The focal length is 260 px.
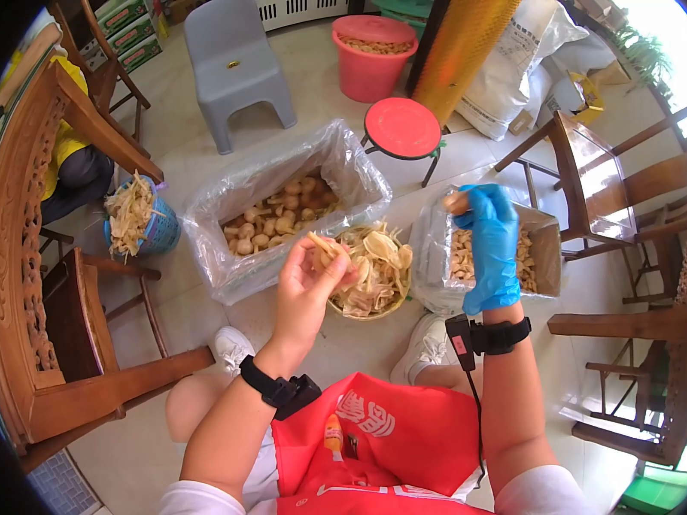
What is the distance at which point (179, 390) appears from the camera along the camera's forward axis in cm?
29.4

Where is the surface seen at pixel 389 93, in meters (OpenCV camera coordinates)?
(0.168, -0.643, 0.873)

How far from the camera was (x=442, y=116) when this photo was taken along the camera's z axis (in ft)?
2.482

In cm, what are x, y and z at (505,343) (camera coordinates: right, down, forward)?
(17.4, 9.4, 23.5)

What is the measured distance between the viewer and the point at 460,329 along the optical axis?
283 mm

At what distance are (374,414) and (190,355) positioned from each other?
1.713ft

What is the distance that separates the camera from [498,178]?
0.959m

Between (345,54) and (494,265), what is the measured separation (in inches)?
32.63

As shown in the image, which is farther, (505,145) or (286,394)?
(505,145)

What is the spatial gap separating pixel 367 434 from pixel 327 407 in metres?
0.093

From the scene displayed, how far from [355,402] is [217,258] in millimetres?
429

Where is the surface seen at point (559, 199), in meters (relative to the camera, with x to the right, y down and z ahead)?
(0.902, -0.248, 0.811)

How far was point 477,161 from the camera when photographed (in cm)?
89.4

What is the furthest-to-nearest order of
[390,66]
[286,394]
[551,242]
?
[390,66]
[551,242]
[286,394]

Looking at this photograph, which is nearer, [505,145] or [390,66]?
[390,66]

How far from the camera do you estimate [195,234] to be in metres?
0.512

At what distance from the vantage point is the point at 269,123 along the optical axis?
0.891 metres

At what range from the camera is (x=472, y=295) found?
260 mm

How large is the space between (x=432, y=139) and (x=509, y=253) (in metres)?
0.536

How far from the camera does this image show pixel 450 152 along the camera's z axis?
0.898m

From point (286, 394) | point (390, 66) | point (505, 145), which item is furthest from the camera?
point (505, 145)

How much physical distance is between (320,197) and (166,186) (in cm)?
49.5

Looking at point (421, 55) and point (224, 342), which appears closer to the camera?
point (224, 342)
